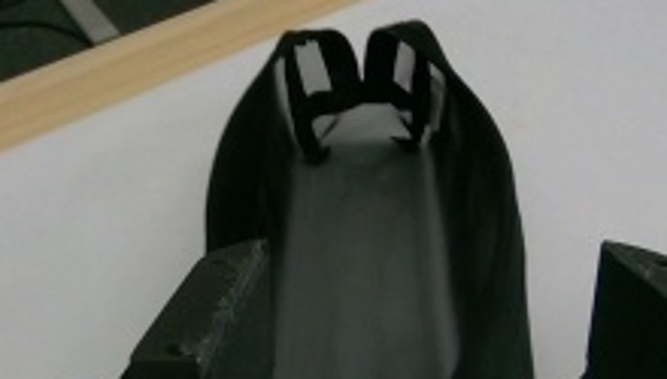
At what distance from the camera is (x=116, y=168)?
320 mm

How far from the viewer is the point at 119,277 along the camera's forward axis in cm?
27.2

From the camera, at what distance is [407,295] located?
248mm

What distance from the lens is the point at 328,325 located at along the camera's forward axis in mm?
242

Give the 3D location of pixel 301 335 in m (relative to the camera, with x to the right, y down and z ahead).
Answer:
(-0.011, 0.054, 0.241)

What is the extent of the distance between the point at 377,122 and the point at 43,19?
80.45 inches

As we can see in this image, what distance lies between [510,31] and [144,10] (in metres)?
1.879

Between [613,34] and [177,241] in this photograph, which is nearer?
[177,241]

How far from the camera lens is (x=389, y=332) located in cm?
23.7

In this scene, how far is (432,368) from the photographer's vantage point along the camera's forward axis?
8.83 inches

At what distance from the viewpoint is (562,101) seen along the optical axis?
12.87 inches

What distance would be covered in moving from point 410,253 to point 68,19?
6.770 ft

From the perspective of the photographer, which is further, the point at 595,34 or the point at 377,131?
the point at 595,34

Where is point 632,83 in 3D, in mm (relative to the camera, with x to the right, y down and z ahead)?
(153, -54, 332)

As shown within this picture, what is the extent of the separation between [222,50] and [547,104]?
0.200 meters

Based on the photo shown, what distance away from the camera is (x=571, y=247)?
0.260 metres

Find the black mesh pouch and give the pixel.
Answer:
[371, 322]

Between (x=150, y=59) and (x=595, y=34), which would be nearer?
(x=595, y=34)
